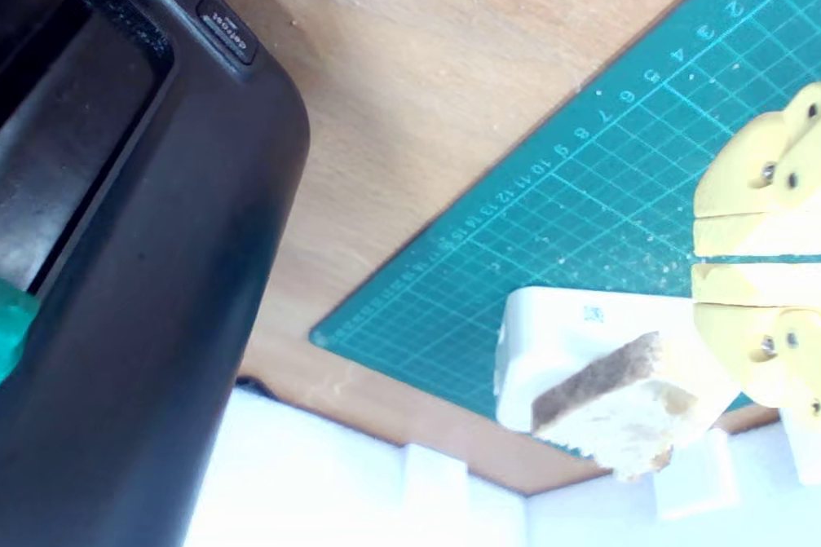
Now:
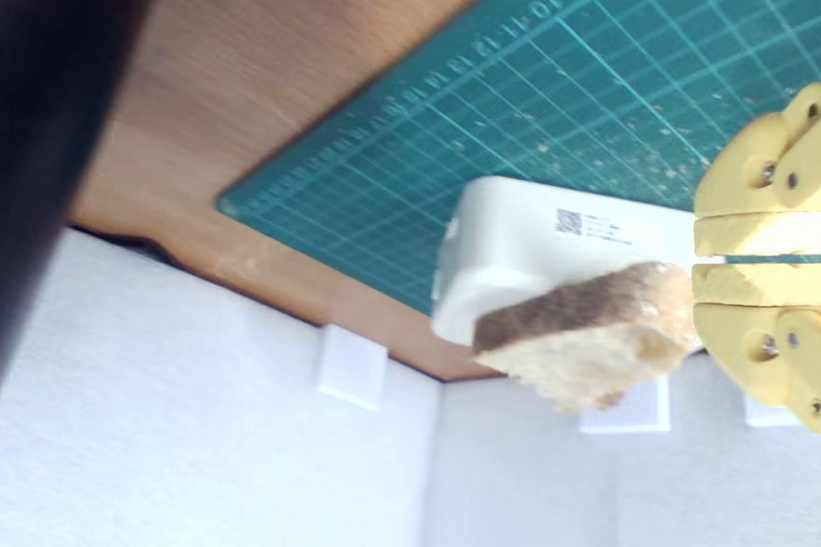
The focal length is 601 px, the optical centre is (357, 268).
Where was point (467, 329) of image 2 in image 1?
[527, 412]
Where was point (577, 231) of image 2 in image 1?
[601, 320]
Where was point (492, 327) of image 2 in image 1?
[545, 403]
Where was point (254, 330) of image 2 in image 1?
[343, 452]
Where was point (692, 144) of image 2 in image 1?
[674, 245]
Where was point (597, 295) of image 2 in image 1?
[619, 362]
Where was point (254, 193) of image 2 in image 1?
[340, 324]
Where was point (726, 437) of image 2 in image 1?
[785, 501]
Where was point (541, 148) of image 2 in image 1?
[560, 261]
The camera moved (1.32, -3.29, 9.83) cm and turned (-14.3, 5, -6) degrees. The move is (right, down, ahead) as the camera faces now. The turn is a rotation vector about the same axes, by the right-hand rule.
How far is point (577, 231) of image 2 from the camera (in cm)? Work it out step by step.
In image 1: (601, 320)
Lens distortion: small
Corrected for the turn = (601, 320) rotated by (14.3, -5, 6) degrees = (544, 192)
Disparity in y = 192 - 231 = -39 px
Pixels from centre = 192 - 268 = -76 px
Depth = (focal length · move down - pixels from centre · move ahead) / disparity = (601 · (-3.29) - (-76) · 9.83) / (-39) = (-1977.29 - (-747.08)) / (-39) = -1230.21 / (-39) = 31.5 cm
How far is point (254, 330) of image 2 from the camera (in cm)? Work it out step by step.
In image 1: (343, 452)
Lens distortion: small
Corrected for the turn = (343, 452) rotated by (14.3, -5, 6) degrees = (281, 292)
Disparity in y = 292 - 330 = -38 px
Pixels from centre = 292 - 268 = 24 px
Depth = (focal length · move down - pixels from centre · move ahead) / disparity = (601 · (-3.29) - 24 · 9.83) / (-38) = (-1977.29 - 235.92) / (-38) = -2213.21 / (-38) = 58.2 cm
